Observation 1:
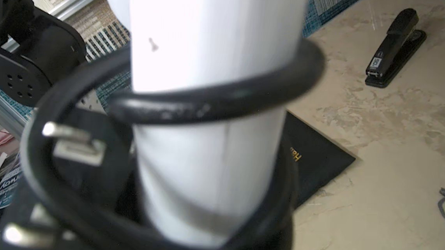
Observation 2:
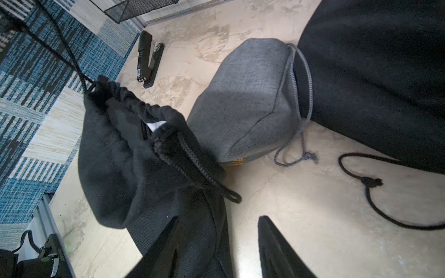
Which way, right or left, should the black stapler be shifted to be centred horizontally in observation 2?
right
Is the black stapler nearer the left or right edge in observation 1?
right
